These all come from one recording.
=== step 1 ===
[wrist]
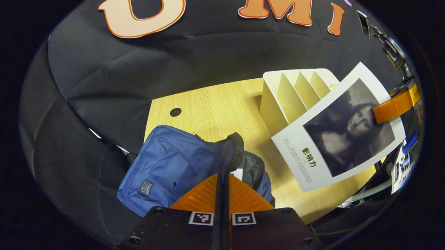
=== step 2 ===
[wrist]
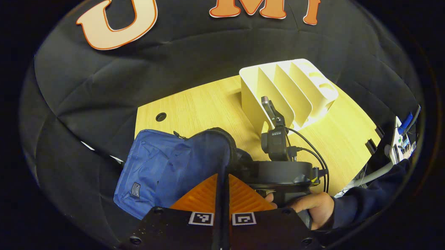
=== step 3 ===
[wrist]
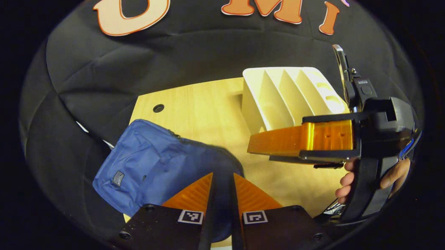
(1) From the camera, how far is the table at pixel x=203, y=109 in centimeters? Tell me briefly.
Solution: Maybe 56.3 cm.
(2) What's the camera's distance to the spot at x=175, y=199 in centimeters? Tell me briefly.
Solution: Roughly 8.7 cm.
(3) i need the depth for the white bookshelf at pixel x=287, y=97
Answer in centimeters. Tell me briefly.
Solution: Around 45.2 cm.
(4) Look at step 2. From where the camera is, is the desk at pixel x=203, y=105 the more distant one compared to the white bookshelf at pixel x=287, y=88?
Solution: Yes
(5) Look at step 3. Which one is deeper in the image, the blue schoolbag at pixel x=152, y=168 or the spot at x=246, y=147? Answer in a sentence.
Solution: That would be the spot at x=246, y=147.
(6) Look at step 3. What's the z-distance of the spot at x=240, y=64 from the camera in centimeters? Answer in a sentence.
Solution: That's 57.2 cm.
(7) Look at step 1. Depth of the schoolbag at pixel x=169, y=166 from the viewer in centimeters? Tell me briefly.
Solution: Looks like 32.1 cm.
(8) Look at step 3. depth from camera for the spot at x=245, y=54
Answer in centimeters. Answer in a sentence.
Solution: The spot at x=245, y=54 sits about 52.0 cm away.
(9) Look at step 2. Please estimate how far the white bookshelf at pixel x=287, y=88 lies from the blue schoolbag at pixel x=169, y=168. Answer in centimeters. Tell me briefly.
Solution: Approximately 49.3 cm.
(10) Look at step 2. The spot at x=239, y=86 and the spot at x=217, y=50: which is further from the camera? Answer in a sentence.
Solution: The spot at x=239, y=86 is the more distant one.
